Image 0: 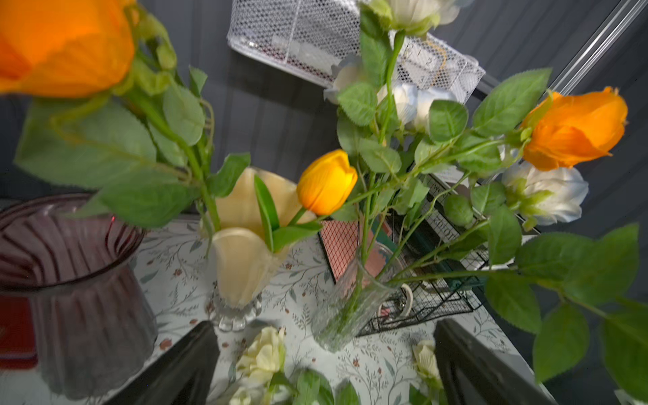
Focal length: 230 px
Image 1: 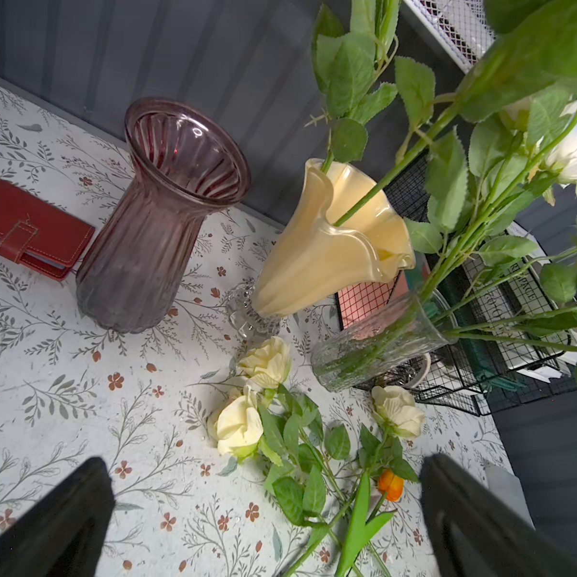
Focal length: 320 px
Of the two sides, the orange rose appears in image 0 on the right.
